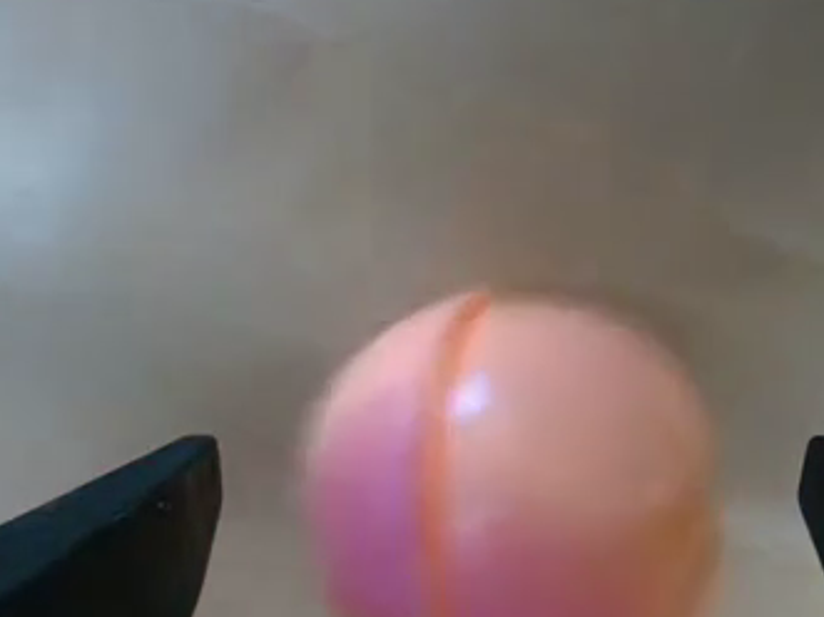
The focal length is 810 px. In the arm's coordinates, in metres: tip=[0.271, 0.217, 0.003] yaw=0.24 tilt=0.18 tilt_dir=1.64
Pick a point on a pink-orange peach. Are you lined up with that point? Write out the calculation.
Pink-orange peach: at (511, 536)
Going straight down, the gripper lands at: (531, 479)
Gap right in the picture: about -0.005 m
Gap up in the picture: about 0.002 m
Picture right, in the arm's axes = (cos(yaw), sin(yaw)) = (cos(0.24), sin(0.24)) = (0.971, 0.238)
Picture up, in the arm's axes = (-sin(yaw), cos(yaw)) = (-0.238, 0.971)
Move = gap right * picture right + gap up * picture up = -0.005 * (0.971, 0.238) + 0.002 * (-0.238, 0.971) = (-0.005, 0.001) m
Target = tip + move = (0.271, 0.217) + (-0.005, 0.001) = (0.266, 0.218) m
Length of the move = sqrt((-0.005)^2 + 0.001^2) = 0.005 m
Lined up (within 0.02 m)? 0.005 < 0.02, so yes
